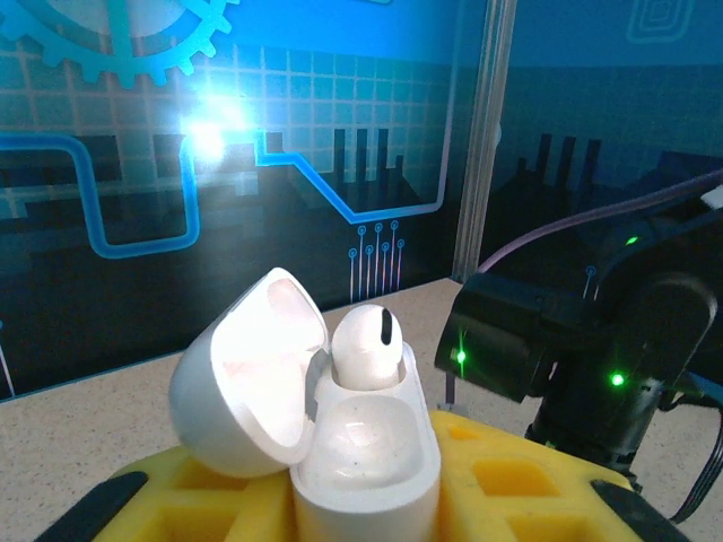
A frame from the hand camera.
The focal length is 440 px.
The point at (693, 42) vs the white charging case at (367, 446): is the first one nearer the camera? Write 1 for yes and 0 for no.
0

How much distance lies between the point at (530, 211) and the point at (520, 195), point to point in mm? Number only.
35

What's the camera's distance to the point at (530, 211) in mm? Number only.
807

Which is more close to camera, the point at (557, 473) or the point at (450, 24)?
point at (557, 473)

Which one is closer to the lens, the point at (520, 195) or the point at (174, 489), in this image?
point at (174, 489)

